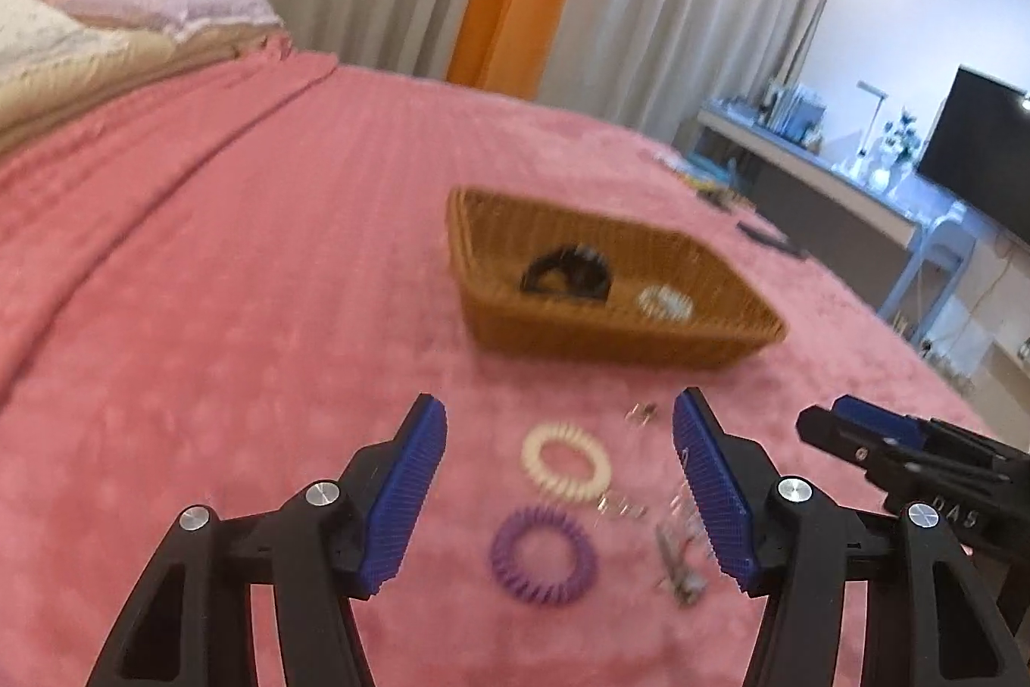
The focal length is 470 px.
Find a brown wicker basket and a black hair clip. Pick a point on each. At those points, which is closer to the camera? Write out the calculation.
Brown wicker basket: at (744, 333), depth ≈ 34.7 cm
Black hair clip: at (566, 274), depth ≈ 39.1 cm
Comparison: 34.7 < 39.1
Answer: brown wicker basket
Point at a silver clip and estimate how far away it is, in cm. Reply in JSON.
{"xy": [679, 564], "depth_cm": 21.3}
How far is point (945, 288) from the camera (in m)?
1.352
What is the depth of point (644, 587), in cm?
19.7
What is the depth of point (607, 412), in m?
0.310
